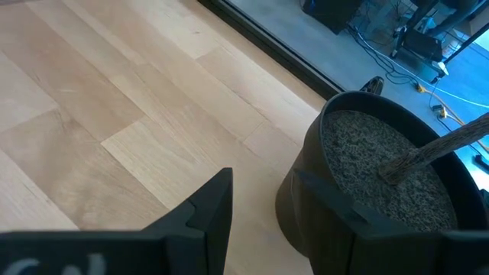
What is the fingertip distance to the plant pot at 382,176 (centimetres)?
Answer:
10.0 cm
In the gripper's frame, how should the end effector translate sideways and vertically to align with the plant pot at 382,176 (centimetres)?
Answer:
8.2 cm to the right and 2.6 cm down
